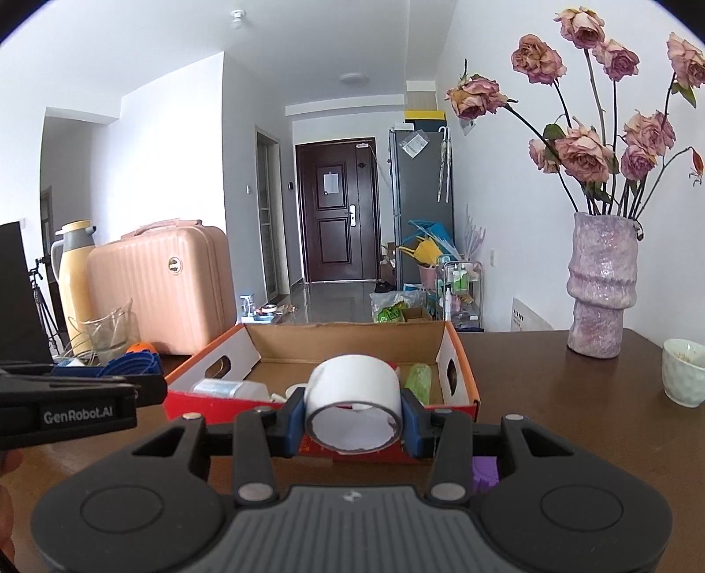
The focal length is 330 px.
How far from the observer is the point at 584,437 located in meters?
0.282

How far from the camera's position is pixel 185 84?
2.205 metres

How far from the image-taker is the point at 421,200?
2.848 metres

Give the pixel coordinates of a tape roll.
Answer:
[352,407]

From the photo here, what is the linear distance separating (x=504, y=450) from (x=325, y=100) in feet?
16.059

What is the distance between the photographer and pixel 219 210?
2.574 m

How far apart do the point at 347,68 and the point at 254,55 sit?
1.074 metres

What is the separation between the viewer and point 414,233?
2824 millimetres

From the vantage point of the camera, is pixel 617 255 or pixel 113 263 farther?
pixel 113 263

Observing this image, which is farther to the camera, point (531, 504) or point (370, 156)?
point (370, 156)

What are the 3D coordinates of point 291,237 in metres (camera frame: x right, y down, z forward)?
(-0.846, -1.099, 4.309)

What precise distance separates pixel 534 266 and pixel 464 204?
136.2 centimetres

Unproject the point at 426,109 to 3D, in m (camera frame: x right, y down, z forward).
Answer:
(0.816, -2.332, 3.056)

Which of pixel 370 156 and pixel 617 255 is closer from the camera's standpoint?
pixel 617 255

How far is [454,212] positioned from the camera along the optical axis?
277.6 cm

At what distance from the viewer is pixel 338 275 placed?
4.909 meters

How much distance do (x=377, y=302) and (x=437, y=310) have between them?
704 mm

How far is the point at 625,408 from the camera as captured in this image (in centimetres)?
30.7
